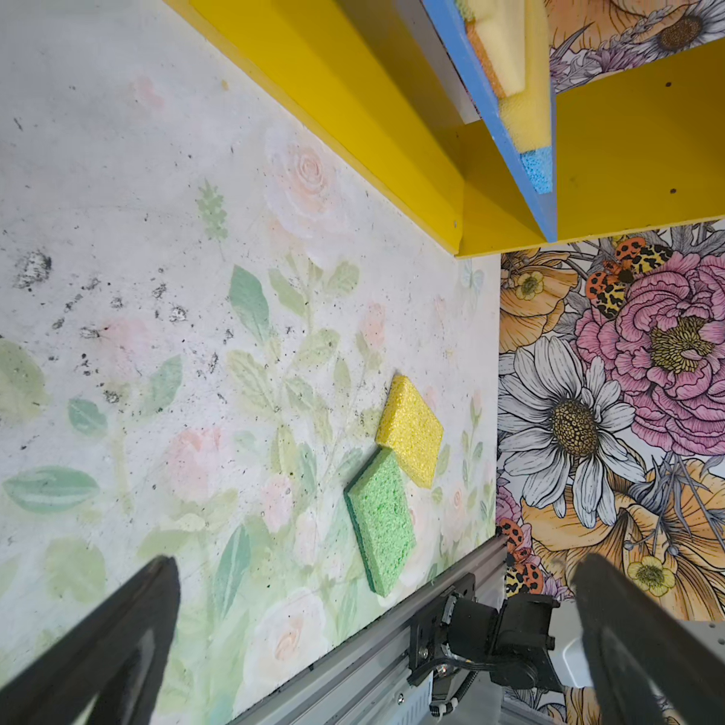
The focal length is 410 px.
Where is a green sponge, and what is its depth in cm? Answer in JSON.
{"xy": [376, 494], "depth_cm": 38.5}
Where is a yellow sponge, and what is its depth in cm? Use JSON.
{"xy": [408, 429], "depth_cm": 44.9}
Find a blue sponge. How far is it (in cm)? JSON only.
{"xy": [536, 159], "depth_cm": 37.8}
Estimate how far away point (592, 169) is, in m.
0.525
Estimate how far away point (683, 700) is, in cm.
6.5
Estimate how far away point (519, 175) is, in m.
0.393
